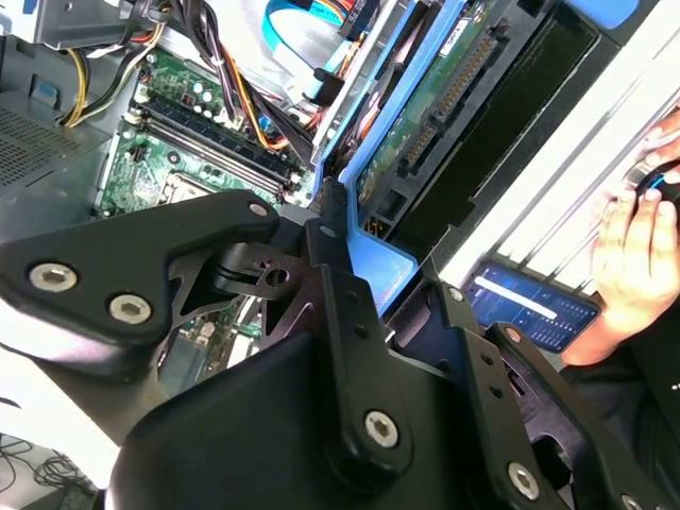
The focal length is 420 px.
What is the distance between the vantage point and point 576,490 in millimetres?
84

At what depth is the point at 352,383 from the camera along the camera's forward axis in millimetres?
69

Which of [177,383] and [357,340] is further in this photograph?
[177,383]

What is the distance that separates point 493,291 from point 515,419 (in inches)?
15.89

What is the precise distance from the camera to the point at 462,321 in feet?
0.367

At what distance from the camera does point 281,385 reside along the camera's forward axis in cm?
7.1

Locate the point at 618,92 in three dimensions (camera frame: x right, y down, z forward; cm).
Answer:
(24.9, -14.2, 37.0)

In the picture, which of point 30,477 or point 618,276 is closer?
point 618,276

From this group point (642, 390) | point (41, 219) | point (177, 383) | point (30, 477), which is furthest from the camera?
point (30, 477)

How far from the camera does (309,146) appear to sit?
31.1 centimetres

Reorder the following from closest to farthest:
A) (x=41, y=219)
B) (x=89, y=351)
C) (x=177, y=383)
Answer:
(x=89, y=351) < (x=41, y=219) < (x=177, y=383)

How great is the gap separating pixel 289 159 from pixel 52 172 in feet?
0.603

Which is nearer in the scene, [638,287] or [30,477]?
[638,287]

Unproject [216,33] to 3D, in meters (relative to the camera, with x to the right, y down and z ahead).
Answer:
(-0.083, -0.148, 0.281)

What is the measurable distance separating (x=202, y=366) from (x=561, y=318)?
402 millimetres

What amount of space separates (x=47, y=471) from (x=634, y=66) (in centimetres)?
248.1

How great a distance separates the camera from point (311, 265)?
0.334 ft

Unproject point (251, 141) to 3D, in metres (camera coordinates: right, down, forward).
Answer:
(-0.076, -0.096, 0.366)

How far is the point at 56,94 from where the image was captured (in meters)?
0.365

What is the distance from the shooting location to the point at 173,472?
5.2 centimetres

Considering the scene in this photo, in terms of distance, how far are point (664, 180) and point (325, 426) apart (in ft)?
1.437

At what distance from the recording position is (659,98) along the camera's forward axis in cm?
37.2
